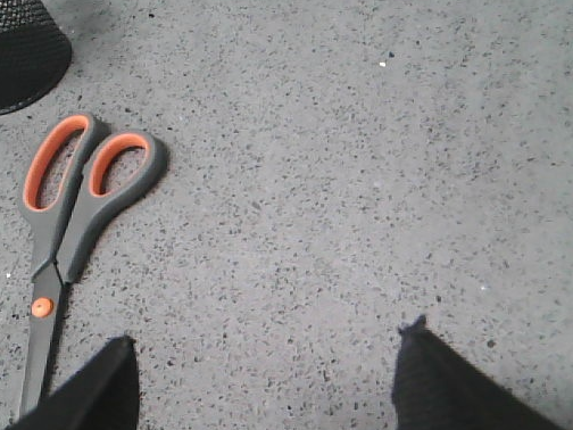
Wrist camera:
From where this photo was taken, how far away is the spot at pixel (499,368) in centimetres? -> From the viewpoint of this photo, the spot at pixel (499,368) is 22.6 cm away.
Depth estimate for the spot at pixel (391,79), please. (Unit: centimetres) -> In this image, the depth of the spot at pixel (391,79) is roughly 31.8 cm.
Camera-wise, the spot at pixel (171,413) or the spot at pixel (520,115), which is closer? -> Between the spot at pixel (171,413) and the spot at pixel (520,115), the one more in the foreground is the spot at pixel (171,413).
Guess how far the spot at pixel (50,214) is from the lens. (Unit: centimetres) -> The estimated depth of the spot at pixel (50,214) from the camera is 29.4 cm.
